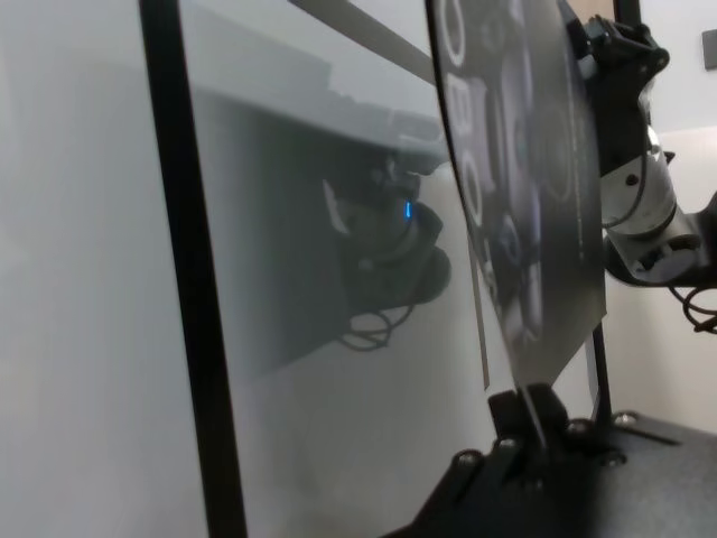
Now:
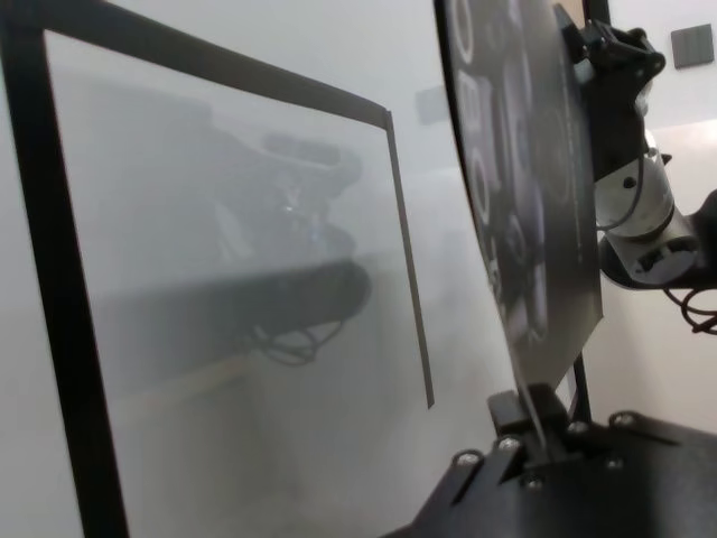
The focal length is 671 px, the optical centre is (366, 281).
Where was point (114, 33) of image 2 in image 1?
out of view
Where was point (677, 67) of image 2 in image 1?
[707, 68]
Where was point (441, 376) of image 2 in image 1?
[495, 359]
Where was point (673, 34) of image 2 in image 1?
[705, 34]
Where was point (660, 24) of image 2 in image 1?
[691, 24]
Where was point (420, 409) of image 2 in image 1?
[478, 391]
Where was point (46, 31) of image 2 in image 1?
out of view
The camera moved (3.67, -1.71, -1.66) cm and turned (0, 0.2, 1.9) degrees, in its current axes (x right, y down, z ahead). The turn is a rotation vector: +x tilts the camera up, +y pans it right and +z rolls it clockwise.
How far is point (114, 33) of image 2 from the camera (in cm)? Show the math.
Same point in image 1: out of view, so can't triangulate
Depth by eye ≈ 21.9 cm
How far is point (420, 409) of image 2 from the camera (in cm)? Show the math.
Same point in image 1: (478, 391)
Lens distortion: small
Without the rotation = (478, 391) rotated by (0, -0.2, -1.9) degrees = (479, 387)
Disparity in x = 479 − 420 = 59 px
Pixels from centre = 479 − 366 = 113 px
Depth = (focal length × move right − pixels from centre × move ahead) / disparity = (671 × 3.67 − 113 × (-1.66)) / 59 = (2462.57 − (-187.58)) / 59 = 2650.15 / 59 = 44.9 cm
